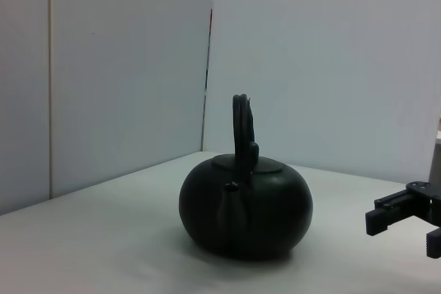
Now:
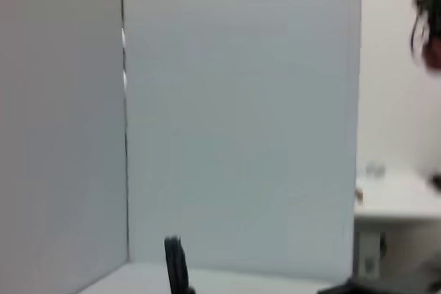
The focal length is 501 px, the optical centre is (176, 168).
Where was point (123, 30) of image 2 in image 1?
out of view
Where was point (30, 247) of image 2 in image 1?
[110, 112]
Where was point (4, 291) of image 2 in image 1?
[86, 146]
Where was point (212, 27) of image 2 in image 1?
out of view
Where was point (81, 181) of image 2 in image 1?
[161, 60]
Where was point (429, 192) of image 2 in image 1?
out of view
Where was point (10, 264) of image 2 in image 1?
[92, 124]
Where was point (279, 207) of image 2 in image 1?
[359, 105]
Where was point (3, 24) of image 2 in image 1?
out of view
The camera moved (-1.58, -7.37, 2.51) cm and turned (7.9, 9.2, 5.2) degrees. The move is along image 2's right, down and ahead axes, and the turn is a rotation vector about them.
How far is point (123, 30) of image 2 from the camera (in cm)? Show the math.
Same point in image 1: out of view, so can't triangulate
Depth by eye ≈ 88.5 cm
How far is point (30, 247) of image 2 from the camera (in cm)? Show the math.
Same point in image 1: (110, 112)
Lens distortion: small
Without the rotation = (110, 112) rotated by (-7.9, -9.2, -5.2) degrees = (24, 191)
Shift in y = 191 − 247 = -56 px
Pixels from centre = 191 − 168 = 23 px
Depth = (focal length × move down − pixels from centre × move ahead) / shift = (501 × (-7.37) − 23 × 2.51) / (-56) = (-3692.37 − 57.73) / (-56) = -3750.1 / (-56) = 67.0 cm
